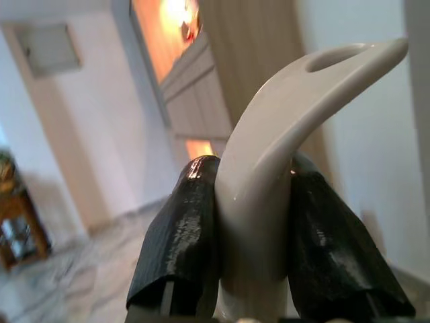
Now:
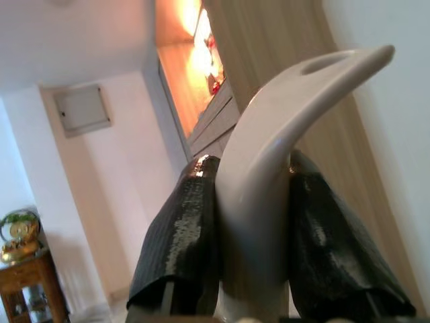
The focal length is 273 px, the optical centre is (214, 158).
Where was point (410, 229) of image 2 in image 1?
[337, 158]
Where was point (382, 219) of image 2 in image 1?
[318, 150]
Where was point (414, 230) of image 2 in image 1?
[339, 158]
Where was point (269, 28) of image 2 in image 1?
out of view
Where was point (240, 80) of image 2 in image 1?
[214, 30]
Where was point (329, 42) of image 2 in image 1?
[291, 0]
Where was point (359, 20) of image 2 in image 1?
out of view
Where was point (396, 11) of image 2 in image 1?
out of view
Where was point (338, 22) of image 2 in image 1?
out of view
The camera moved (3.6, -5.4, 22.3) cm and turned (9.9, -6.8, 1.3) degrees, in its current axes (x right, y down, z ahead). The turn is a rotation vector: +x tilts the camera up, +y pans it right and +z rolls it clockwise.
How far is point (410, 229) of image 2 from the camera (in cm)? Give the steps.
Match in image 1: (337, 158)
Lens distortion: small
With the camera's turn undone = (337, 158) rotated by (-9.9, 6.8, -1.3) degrees = (381, 204)
Shift in x = 381 - 410 = -29 px
Pixels from centre = 381 - 214 = 167 px
Depth = (focal length · move right - pixels from centre · move ahead) / shift = (273 · 3.6 - 167 · 22.3) / (-29) = (982.8 - 3724.1) / (-29) = -2741.3 / (-29) = 94.5 cm
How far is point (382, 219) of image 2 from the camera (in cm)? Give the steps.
Match in image 1: (318, 150)
Lens distortion: small
With the camera's turn undone = (318, 150) rotated by (-9.9, 6.8, -1.3) degrees = (359, 195)
Shift in y = 195 - 219 = -24 px
Pixels from centre = 195 - 158 = 37 px
Depth = (focal length · move down - pixels from centre · move ahead) / shift = (273 · (-5.4) - 37 · 22.3) / (-24) = (-1474.2 - 825.1) / (-24) = -2299.3 / (-24) = 95.8 cm
